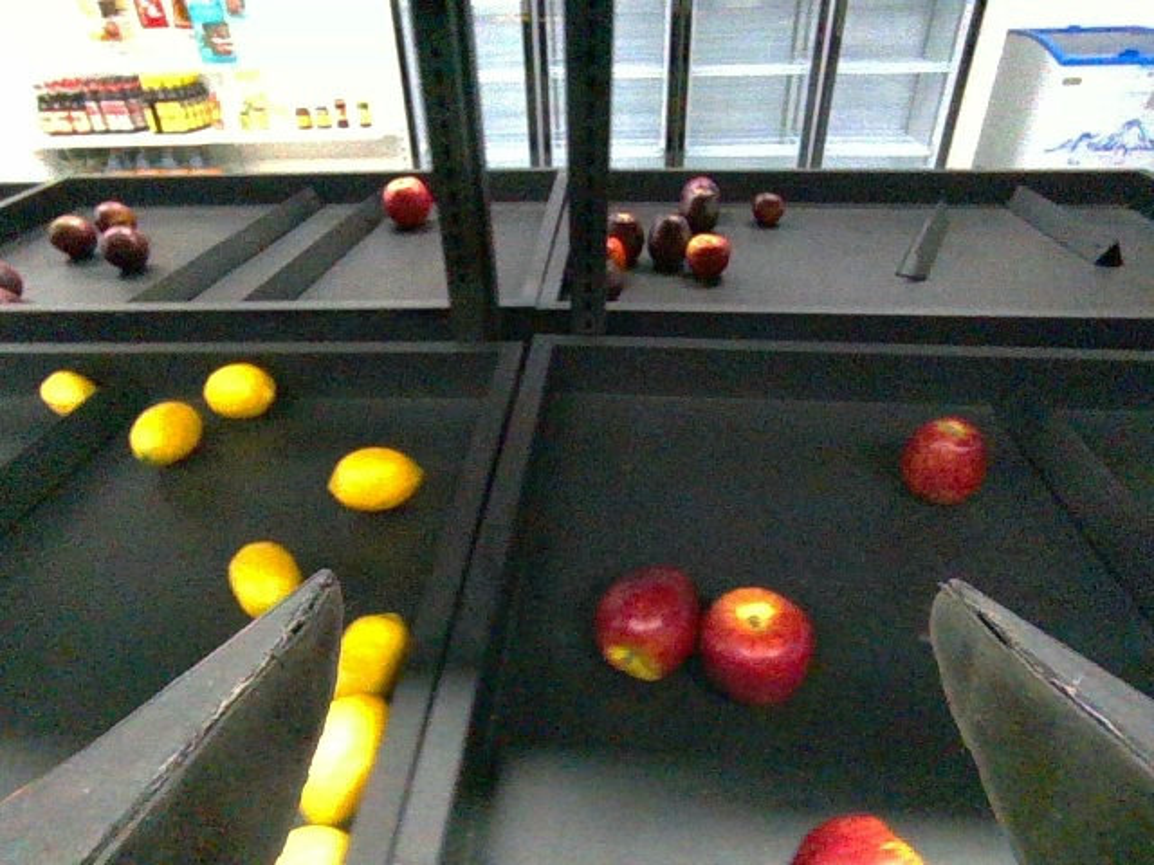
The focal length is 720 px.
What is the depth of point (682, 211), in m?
1.366
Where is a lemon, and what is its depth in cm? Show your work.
Location: (374, 478)
Opposite edges: (330, 479), (421, 479)
Size in pixels = 421 - 330 = 91 px
Physical size ≈ 9.0 cm
Distance from the camera = focal length * physical size / size in pixels = 720 * 9.0 / 91 = 71.2 cm
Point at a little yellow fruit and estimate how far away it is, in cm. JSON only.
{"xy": [262, 568], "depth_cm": 62.3}
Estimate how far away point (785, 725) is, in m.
0.532
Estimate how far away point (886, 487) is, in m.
0.768
